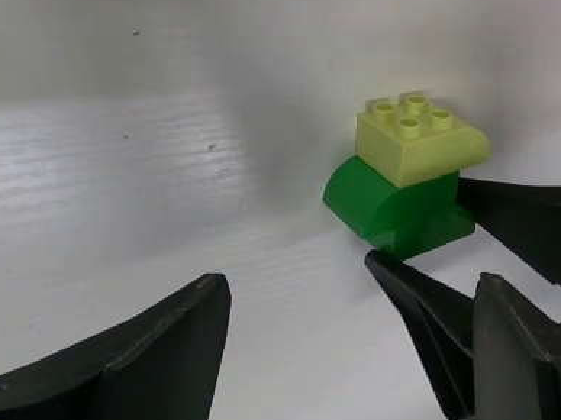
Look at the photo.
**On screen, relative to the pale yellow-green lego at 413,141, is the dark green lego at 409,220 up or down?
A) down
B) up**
A

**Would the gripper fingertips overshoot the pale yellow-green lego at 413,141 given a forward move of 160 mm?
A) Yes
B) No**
A

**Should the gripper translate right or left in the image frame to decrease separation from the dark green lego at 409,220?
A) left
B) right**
B

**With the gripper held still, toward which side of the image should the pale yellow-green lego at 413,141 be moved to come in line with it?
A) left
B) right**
A

